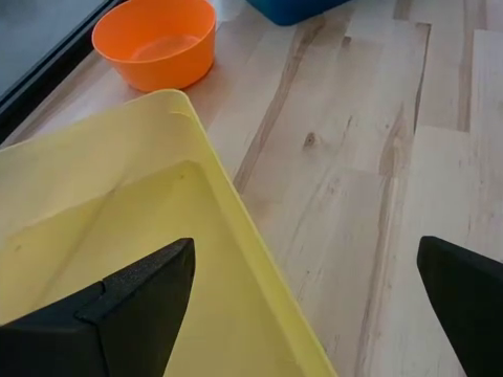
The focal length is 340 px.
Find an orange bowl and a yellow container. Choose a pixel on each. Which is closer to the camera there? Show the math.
Orange bowl: pixel (153, 36), depth ≈ 37.2 cm
Yellow container: pixel (67, 204), depth ≈ 26.7 cm
Depths: 26.7 < 37.2
Answer: yellow container
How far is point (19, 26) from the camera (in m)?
2.059
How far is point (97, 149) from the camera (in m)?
0.244
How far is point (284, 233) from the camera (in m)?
0.246
